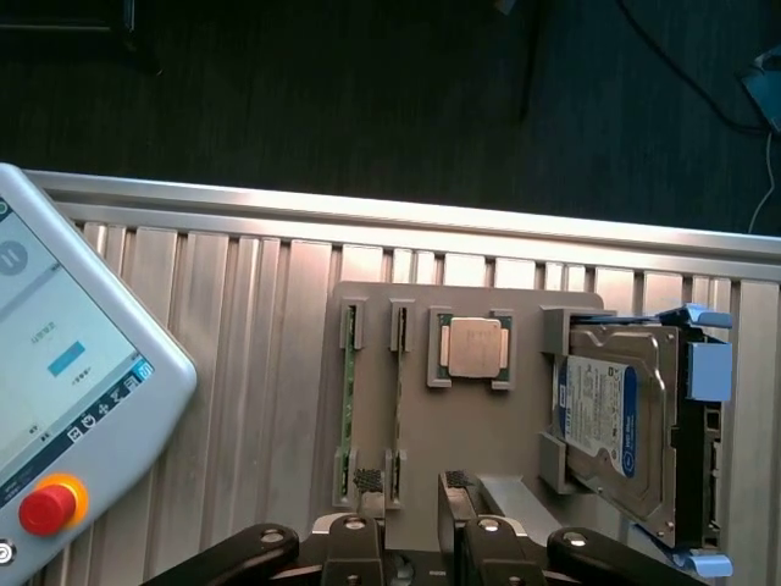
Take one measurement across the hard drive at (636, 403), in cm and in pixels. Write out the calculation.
Real size ≈ 9.9 cm
Endpoints: (636, 325), (636, 521)
Apparent size = 521 - 325 = 196 px
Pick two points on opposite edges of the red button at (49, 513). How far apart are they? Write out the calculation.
Real size ≈ 2.8 cm
Endpoints: (37, 489), (58, 530)
Apparent size = √((58 - 37)² + (530 - 489)²) = 46 px
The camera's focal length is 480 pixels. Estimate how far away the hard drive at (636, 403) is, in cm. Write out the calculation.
Depth = focal length · real size / apparent size = 480 · 9.9 / 196 = 24.2 cm
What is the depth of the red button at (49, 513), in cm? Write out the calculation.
Depth = focal length · real size / apparent size = 480 · 2.8 / 46 = 29.2 cm
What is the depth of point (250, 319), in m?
0.365
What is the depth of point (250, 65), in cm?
122.7
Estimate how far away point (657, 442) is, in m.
0.224
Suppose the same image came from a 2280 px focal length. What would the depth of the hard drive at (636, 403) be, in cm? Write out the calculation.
Depth = focal length · real size / apparent size = 2280 · 9.9 / 196 = 115.2 cm
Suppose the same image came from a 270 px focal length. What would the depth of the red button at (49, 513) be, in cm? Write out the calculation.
Depth = focal length · real size / apparent size = 270 · 2.8 / 46 = 16.4 cm
